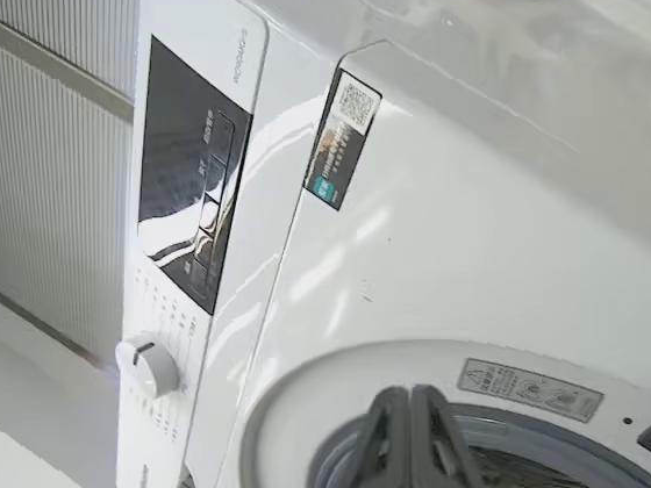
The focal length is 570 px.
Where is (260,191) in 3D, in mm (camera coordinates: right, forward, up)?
(-32, 312, 27)

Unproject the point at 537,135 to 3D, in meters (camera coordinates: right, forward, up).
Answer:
(0.097, 0.258, 0.050)

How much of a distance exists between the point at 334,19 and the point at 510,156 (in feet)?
0.355

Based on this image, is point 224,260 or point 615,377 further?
point 224,260

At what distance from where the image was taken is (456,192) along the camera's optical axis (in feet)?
0.829

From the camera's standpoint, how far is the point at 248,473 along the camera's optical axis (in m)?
0.452

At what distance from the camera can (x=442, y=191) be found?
25.6cm

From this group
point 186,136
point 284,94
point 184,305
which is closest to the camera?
point 284,94

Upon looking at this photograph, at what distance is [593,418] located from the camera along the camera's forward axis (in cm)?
28.8

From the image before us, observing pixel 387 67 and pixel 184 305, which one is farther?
pixel 184 305

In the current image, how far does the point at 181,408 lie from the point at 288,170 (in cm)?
24.3

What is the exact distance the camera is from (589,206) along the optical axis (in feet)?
0.742

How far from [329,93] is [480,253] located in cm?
9.9

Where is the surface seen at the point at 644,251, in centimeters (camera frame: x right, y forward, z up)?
(13.1, 22.1, -0.2)

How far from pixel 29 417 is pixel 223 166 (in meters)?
1.267

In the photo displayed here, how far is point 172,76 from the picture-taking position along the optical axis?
1.034 ft

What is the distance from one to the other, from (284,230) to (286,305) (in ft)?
0.162

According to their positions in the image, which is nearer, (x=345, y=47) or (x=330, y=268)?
(x=345, y=47)

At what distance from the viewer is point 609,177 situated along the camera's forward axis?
0.249 m

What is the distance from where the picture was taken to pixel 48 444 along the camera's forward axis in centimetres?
130.1

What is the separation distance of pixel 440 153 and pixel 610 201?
7.4cm

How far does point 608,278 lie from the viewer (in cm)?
23.4

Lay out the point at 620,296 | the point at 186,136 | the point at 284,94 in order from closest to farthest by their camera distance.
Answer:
the point at 620,296
the point at 284,94
the point at 186,136
